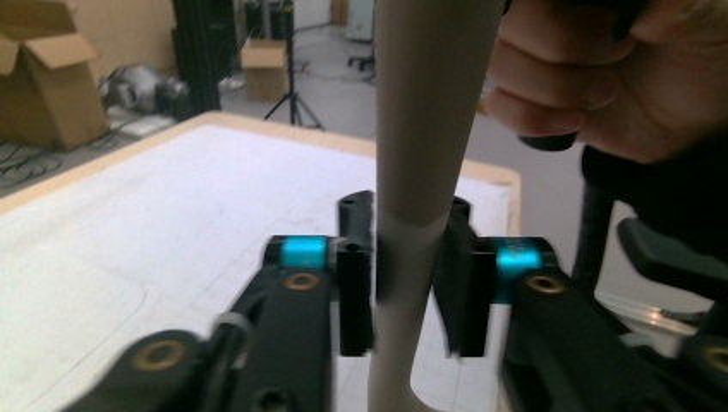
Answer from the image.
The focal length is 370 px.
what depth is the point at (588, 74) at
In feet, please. Approximately 0.4 feet
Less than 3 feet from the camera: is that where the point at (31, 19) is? No
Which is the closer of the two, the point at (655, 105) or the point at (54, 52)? The point at (655, 105)
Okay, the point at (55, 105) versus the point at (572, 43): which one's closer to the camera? The point at (572, 43)
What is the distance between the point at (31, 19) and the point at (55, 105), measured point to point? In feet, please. Approximately 1.4 feet
